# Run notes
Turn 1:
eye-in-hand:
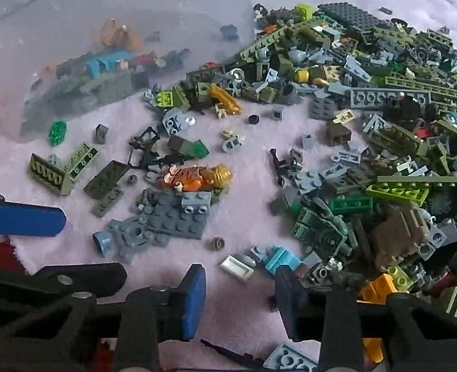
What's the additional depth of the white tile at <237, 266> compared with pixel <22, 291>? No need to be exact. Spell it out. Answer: seventy-two millimetres
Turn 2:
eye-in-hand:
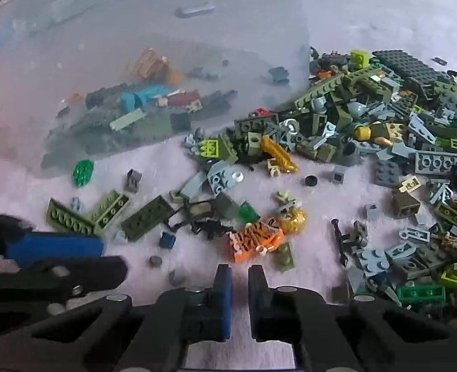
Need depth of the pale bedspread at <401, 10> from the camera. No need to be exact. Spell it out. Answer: five hundred forty-seven millimetres
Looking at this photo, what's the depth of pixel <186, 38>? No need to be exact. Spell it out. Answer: two hundred twenty-eight millimetres
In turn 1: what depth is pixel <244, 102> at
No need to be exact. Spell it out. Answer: two hundred seventy-six millimetres
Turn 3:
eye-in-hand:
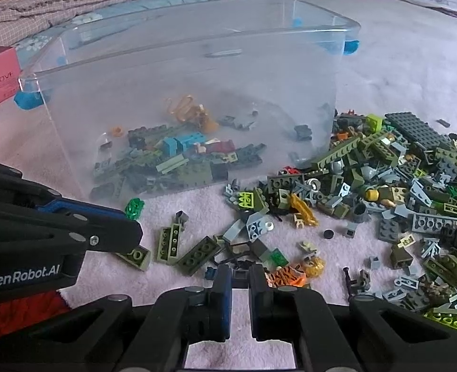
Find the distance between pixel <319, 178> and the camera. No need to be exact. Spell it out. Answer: three hundred twenty-five millimetres
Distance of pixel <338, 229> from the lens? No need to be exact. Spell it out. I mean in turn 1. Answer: one hundred seventy-eight millimetres
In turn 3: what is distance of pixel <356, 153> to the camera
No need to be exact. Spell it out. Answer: three hundred thirty-six millimetres
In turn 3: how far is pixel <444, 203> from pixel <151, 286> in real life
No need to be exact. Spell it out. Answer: two hundred sixty-one millimetres
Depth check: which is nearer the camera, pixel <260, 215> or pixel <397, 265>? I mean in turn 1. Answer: pixel <397, 265>
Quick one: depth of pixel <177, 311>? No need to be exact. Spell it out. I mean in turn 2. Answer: eighty-six millimetres
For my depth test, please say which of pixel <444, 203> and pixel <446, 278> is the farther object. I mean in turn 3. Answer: pixel <444, 203>
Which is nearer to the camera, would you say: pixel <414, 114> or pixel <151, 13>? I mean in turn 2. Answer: pixel <151, 13>
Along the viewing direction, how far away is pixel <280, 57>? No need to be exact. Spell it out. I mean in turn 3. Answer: two hundred sixty-four millimetres
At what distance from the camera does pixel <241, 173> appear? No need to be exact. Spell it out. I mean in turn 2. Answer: two hundred thirty-nine millimetres
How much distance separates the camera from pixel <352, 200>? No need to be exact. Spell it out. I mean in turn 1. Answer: one hundred eighty-eight millimetres
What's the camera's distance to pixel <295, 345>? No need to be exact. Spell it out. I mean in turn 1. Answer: one hundred fifty-one millimetres
